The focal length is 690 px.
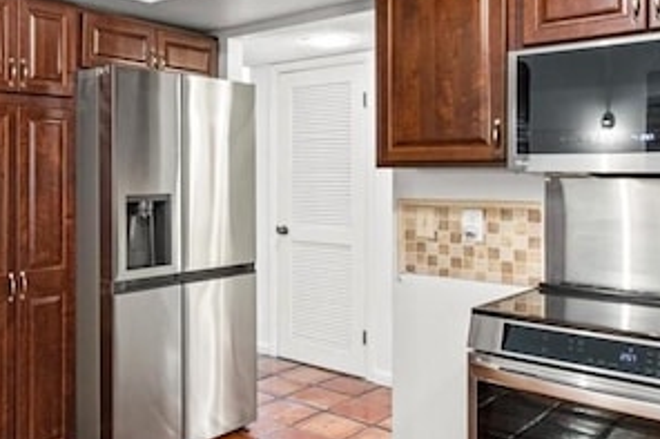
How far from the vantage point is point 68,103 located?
120 inches

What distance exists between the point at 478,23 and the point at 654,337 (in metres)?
1.22

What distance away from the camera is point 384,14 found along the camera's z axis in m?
2.88

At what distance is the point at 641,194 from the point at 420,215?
860mm

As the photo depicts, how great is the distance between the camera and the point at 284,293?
5.23 m

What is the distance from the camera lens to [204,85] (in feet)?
10.9

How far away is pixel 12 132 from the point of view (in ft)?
9.26

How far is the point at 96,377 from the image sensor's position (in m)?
3.05

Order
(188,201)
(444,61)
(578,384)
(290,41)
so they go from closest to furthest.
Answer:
(578,384), (444,61), (188,201), (290,41)

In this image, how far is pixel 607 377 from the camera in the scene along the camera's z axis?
2.15m

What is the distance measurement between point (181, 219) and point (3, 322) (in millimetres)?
943

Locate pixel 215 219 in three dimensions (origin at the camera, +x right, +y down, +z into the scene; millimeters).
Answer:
(-590, -2, 3457)

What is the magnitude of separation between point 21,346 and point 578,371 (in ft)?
7.24

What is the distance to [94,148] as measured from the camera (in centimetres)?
300

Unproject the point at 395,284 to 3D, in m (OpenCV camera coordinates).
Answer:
(0.27, 0.29, 3.26)

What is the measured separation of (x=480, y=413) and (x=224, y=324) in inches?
61.1

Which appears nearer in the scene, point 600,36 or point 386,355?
point 600,36

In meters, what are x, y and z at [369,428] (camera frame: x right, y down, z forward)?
(0.18, 1.12, 3.89)

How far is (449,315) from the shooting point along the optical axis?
3.12m

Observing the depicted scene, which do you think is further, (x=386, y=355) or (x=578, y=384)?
(x=386, y=355)

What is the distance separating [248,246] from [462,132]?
4.62 feet

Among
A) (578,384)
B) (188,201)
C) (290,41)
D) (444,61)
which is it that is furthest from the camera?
(290,41)
